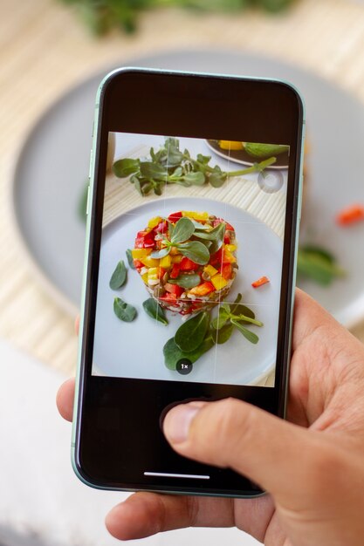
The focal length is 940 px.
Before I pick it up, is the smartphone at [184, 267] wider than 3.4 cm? yep
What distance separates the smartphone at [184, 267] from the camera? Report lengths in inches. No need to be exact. 13
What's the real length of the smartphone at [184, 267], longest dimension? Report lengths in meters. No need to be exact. 0.15
